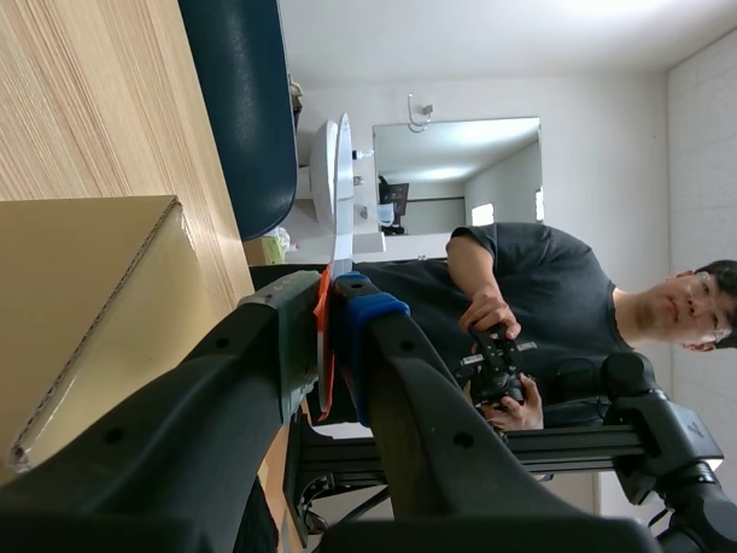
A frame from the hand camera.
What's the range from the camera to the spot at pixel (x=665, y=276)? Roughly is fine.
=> 274 cm
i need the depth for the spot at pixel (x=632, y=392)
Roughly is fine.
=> 95 cm
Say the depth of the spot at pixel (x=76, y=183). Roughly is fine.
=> 27 cm
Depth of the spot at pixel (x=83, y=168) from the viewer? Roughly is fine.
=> 28 cm
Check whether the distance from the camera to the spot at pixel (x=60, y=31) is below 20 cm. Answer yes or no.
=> no
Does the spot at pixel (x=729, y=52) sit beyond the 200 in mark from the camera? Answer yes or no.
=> no
